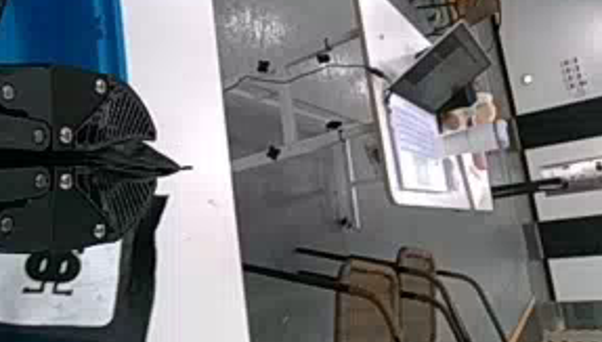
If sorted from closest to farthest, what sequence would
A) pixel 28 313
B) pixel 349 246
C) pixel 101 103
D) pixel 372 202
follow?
1. pixel 101 103
2. pixel 28 313
3. pixel 349 246
4. pixel 372 202

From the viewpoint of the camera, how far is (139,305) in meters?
0.243

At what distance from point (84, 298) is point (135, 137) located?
108 mm

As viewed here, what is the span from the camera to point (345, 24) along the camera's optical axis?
2821 millimetres

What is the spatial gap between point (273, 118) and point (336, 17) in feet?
3.656

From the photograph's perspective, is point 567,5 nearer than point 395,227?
No

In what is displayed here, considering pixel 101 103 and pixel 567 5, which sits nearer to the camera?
pixel 101 103

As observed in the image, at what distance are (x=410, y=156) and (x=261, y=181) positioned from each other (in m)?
0.779

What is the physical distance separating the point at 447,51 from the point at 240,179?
88.6 cm

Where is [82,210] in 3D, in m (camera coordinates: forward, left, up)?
(0.152, 0.073, -0.013)

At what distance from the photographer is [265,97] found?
1.920 m

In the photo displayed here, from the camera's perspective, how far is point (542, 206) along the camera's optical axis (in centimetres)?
830.2

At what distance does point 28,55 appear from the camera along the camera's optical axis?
309mm

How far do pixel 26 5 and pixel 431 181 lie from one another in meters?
1.102

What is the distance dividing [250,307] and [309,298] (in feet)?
1.272

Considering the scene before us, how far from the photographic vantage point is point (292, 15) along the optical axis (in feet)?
7.508

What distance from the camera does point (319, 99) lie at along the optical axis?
235.6cm

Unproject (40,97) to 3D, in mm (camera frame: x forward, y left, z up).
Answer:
(134, 78, 22)

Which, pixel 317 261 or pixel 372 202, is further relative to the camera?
pixel 372 202

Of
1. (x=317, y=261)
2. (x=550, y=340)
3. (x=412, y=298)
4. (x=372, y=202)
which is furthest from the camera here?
(x=550, y=340)

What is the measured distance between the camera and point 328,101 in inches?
95.59

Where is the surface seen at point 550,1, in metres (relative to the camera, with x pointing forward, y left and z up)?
(7.387, -4.119, 2.809)

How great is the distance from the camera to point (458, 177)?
1531 mm
